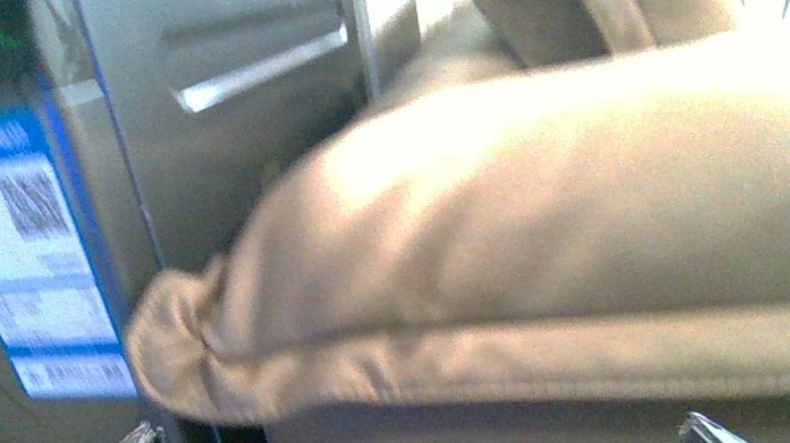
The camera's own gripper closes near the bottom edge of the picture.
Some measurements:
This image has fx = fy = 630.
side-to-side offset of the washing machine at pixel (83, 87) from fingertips 11.3 cm left
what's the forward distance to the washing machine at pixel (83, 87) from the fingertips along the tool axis 17.5 cm
